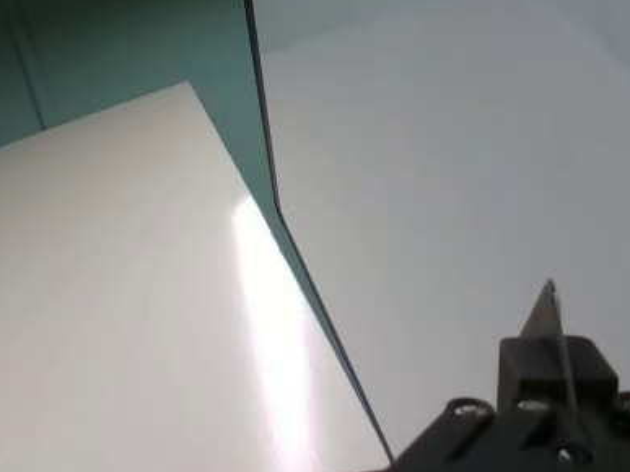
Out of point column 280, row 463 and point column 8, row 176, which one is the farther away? Point column 8, row 176
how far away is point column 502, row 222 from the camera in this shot 0.36 m
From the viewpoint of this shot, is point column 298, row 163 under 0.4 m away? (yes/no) No
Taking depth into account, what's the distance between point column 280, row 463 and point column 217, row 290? 0.31 m
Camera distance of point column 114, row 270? 1.59 m
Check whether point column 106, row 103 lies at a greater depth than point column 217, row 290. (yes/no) Yes
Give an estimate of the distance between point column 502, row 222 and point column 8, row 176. 1.52 m
